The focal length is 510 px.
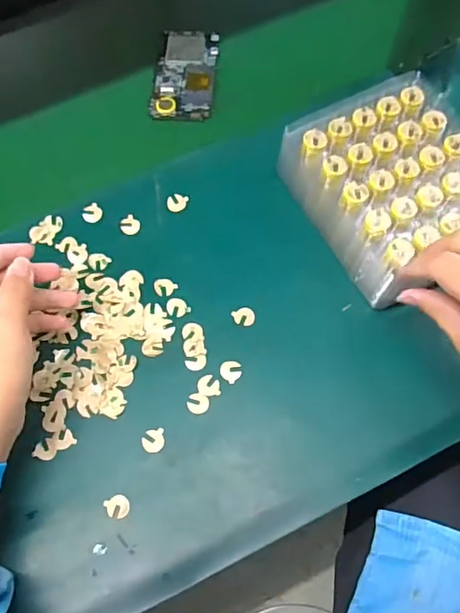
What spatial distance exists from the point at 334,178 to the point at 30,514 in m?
0.372

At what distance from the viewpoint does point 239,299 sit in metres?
0.456

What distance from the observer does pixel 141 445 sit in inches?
15.43

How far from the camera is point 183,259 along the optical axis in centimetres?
47.3

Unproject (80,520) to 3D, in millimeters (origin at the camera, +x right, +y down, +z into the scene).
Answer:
(-117, 168, 370)

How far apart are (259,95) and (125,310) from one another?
282 mm

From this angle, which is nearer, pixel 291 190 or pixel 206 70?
pixel 291 190

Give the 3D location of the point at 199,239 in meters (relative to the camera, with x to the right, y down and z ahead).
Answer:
(-0.030, -0.058, 0.484)

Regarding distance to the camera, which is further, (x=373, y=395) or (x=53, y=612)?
(x=373, y=395)

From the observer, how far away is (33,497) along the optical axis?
378 millimetres

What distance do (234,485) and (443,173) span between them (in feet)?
1.012

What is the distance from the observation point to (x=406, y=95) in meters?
0.490

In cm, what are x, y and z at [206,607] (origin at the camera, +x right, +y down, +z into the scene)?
(-4.8, 62.5, 96.7)

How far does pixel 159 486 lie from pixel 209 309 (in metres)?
0.159

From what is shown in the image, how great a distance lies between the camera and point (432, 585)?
1.548 feet

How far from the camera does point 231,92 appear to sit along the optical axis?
1.890ft

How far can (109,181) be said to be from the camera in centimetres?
51.8

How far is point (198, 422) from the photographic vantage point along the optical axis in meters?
0.403

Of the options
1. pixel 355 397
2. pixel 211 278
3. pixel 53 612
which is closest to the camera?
pixel 53 612

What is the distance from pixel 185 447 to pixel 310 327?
15.1cm

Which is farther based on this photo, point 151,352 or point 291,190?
point 291,190

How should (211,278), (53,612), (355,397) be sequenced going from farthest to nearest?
(211,278)
(355,397)
(53,612)

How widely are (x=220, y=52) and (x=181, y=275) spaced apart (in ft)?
0.937
